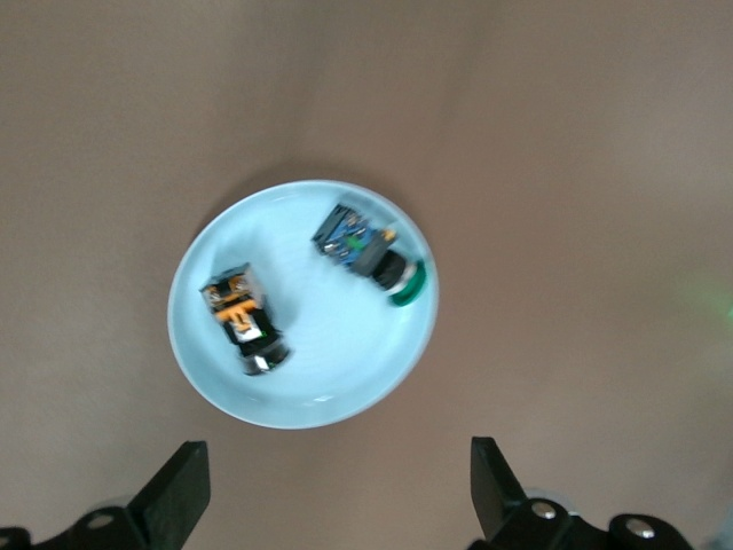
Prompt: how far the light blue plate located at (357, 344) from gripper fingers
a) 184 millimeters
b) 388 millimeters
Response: a) 184 millimeters

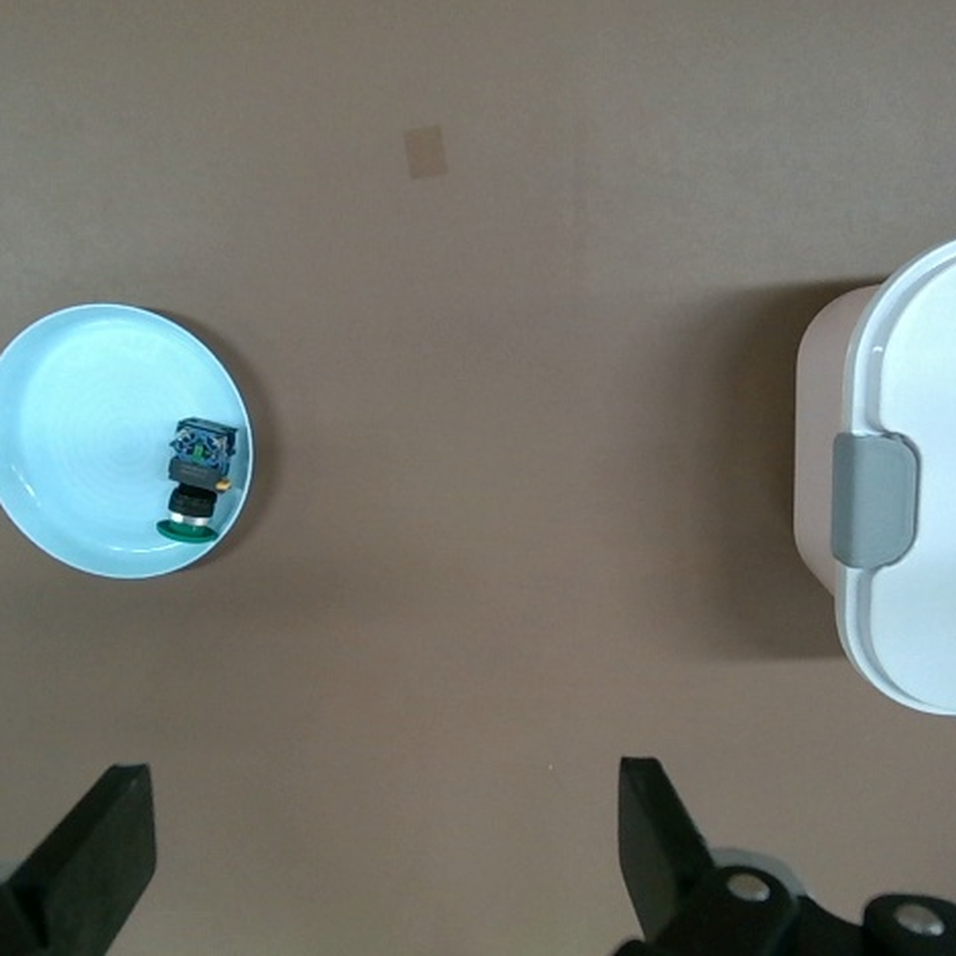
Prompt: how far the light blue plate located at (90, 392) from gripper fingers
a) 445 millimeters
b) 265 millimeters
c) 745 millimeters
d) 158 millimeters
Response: a) 445 millimeters

